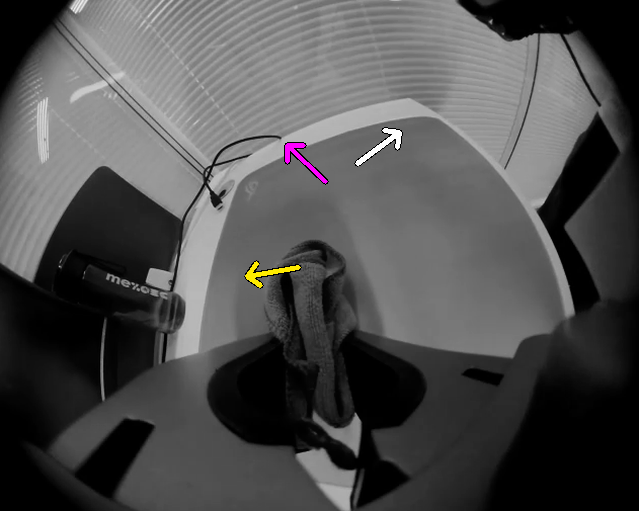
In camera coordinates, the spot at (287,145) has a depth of 28.8 cm.
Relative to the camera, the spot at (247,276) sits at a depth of 16.7 cm.
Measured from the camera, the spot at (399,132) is 18.1 cm away.
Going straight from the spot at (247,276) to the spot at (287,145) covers 29.3 cm.
